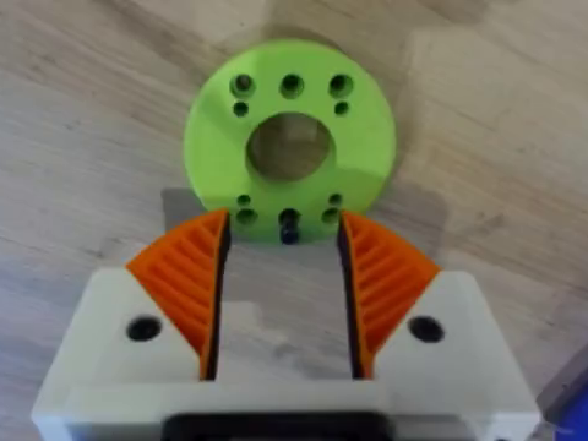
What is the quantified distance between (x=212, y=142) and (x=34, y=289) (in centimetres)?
13.4

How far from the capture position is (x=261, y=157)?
0.207 meters

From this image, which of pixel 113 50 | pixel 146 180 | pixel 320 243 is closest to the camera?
pixel 113 50

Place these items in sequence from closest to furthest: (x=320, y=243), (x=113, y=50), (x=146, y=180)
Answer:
(x=113, y=50)
(x=146, y=180)
(x=320, y=243)

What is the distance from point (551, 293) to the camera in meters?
0.257

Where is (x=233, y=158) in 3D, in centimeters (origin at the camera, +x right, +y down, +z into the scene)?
(-2.5, -2.6, 18.5)

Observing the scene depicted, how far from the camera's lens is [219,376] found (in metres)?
0.268

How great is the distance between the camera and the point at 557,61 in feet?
0.658

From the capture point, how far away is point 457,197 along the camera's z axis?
226 mm

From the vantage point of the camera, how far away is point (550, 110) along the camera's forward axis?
0.689ft

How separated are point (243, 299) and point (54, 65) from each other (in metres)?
0.144

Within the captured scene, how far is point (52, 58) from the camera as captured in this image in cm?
18.2

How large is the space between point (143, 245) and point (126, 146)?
0.172ft

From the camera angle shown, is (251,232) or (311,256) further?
(311,256)

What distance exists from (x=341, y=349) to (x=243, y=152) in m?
0.140

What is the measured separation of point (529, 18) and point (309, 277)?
0.155m

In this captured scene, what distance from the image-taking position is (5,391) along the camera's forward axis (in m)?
0.261

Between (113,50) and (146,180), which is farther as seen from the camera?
(146,180)

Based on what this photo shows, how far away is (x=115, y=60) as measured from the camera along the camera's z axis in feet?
0.606

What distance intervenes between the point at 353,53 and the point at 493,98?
0.068 meters

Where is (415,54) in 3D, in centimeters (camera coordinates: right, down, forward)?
(5.2, -7.1, 19.4)

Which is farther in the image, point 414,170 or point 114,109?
point 414,170

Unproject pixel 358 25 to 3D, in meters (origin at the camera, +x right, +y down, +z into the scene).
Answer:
(0.027, -0.081, 0.187)
